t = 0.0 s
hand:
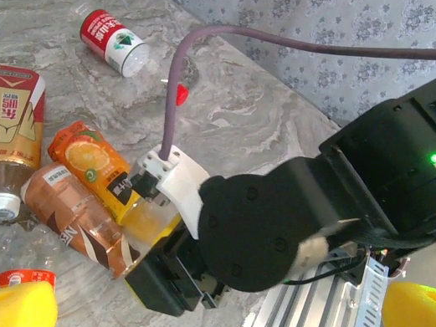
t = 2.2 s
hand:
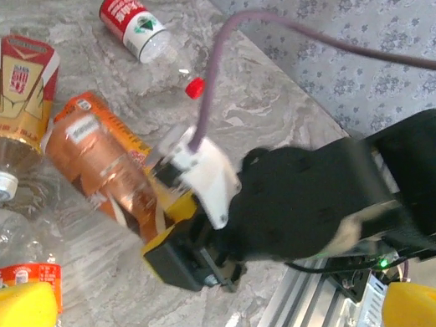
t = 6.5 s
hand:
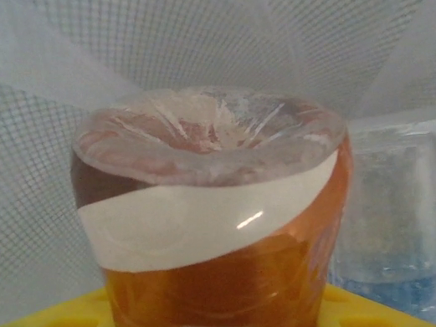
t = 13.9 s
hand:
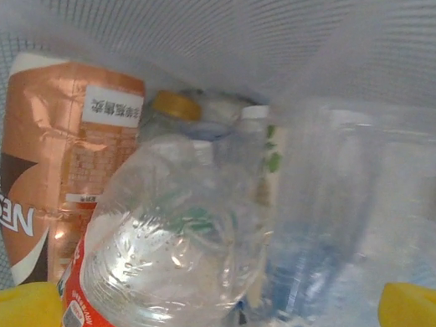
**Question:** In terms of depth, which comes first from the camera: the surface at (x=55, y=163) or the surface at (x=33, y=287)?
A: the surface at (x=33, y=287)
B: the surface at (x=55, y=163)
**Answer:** A

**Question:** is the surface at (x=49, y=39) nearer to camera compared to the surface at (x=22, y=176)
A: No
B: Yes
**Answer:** A

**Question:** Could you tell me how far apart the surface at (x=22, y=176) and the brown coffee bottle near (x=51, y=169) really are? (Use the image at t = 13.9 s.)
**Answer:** 1.3 cm

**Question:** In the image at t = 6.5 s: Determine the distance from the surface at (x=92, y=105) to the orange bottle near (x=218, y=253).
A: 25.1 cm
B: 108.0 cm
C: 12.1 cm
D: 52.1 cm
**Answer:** C

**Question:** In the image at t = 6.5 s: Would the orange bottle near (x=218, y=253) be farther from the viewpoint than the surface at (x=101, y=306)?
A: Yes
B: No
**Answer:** B

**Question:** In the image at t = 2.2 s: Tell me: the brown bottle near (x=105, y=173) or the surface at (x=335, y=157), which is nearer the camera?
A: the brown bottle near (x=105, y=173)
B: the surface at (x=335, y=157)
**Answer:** B

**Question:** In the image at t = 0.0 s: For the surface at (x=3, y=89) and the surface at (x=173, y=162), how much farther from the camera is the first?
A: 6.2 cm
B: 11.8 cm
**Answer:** B

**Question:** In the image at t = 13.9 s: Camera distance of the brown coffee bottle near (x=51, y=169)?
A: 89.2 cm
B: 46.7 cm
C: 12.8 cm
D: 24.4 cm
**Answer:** C

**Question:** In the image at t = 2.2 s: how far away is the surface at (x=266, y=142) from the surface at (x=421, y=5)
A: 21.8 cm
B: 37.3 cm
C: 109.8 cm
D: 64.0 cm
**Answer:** B

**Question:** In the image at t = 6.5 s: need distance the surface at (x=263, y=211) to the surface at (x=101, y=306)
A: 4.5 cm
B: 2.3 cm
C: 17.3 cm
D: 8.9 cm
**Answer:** A

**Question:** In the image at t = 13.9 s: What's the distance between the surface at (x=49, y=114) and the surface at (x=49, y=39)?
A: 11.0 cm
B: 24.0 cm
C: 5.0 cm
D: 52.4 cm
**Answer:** C

